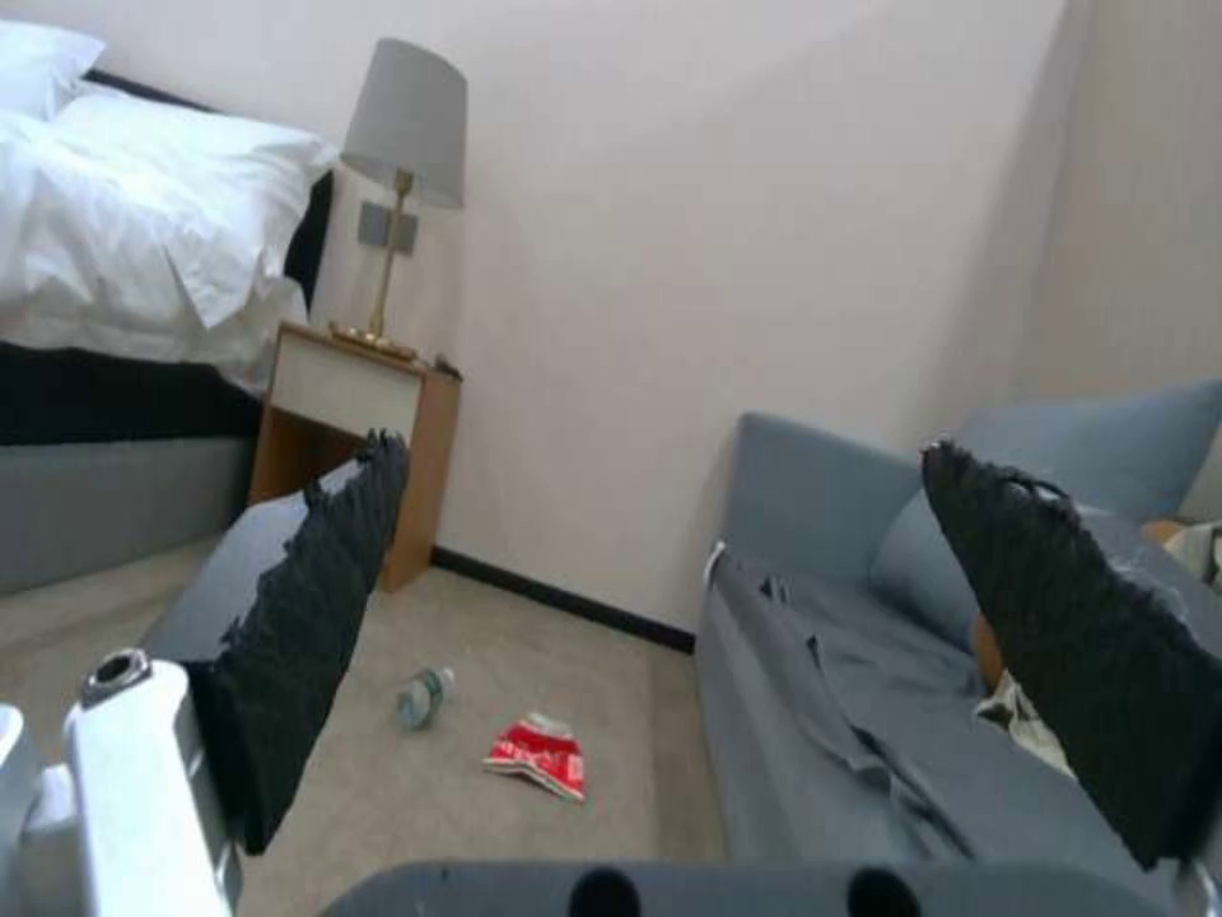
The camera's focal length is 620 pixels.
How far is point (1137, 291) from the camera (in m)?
1.435
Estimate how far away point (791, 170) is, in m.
1.853
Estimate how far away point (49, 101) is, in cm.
170.3
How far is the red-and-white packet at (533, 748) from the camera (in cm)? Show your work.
True size ≈ 14.9 cm
Edge pixels: (500, 736), (583, 767)
Size in the image = √((583 − 500)² + (767 − 736)²) = 89 px
Depth = focal length × true size ÷ size in the image = 620 × 14.9 ÷ 89 = 103.8 cm
